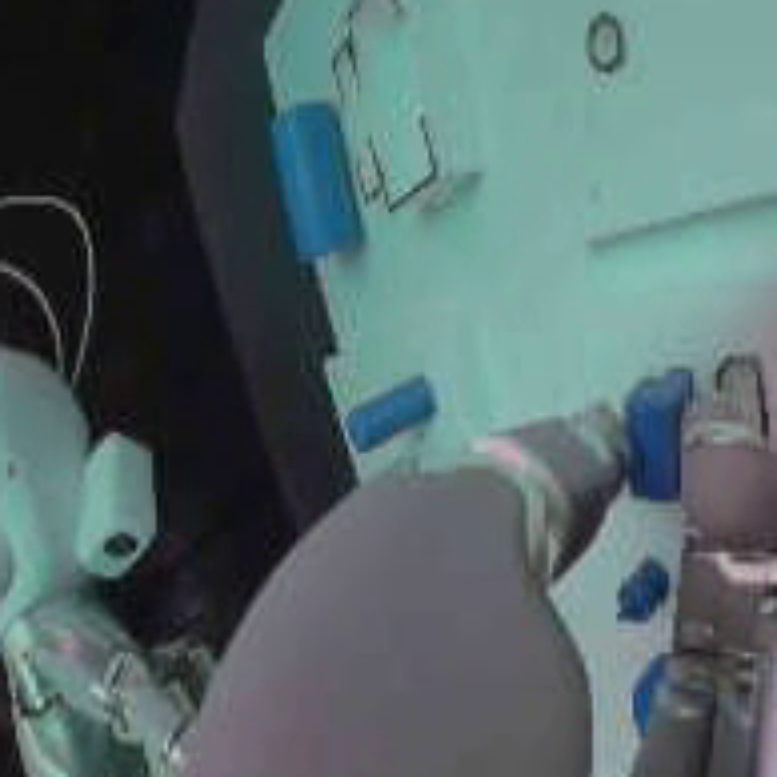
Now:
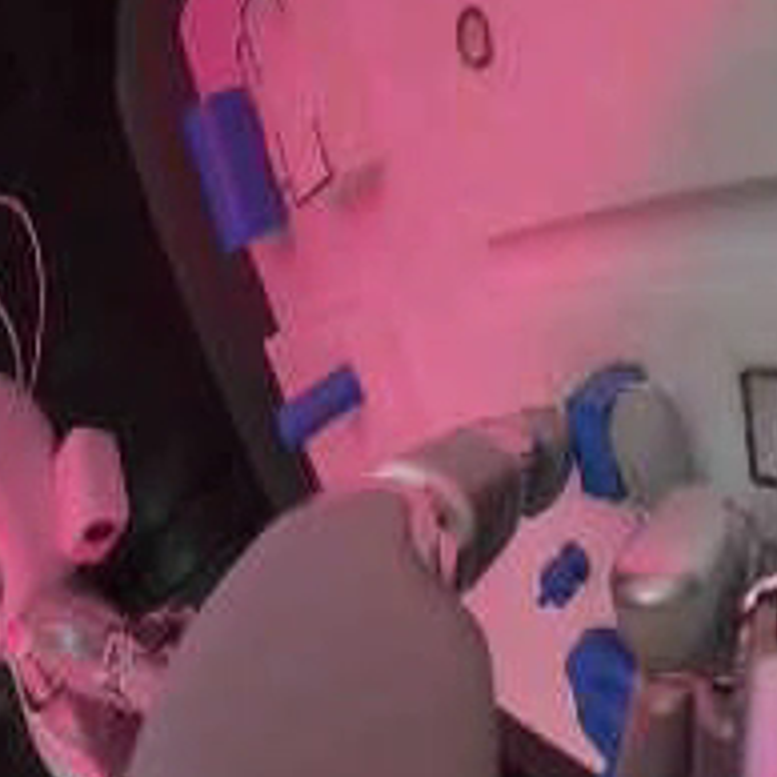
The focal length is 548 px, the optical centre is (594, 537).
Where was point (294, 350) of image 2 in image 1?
[354, 368]
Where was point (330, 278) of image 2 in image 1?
[407, 292]
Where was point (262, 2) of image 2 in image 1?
[377, 5]
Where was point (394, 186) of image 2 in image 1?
[493, 192]
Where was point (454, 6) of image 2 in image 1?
[587, 13]
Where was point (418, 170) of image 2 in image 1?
[525, 174]
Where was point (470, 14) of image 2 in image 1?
[603, 21]
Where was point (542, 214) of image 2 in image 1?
[663, 211]
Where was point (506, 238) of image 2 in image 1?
[618, 239]
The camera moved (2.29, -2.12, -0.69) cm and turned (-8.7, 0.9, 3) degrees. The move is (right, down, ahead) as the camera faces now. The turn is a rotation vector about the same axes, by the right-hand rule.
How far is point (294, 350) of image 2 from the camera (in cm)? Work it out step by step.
Match in image 1: (354, 368)
Lens distortion: too large to triangulate
Depth ≈ 24.2 cm
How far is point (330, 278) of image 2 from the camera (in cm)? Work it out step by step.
Match in image 1: (407, 292)
Lens distortion: too large to triangulate
Depth ≈ 19.4 cm
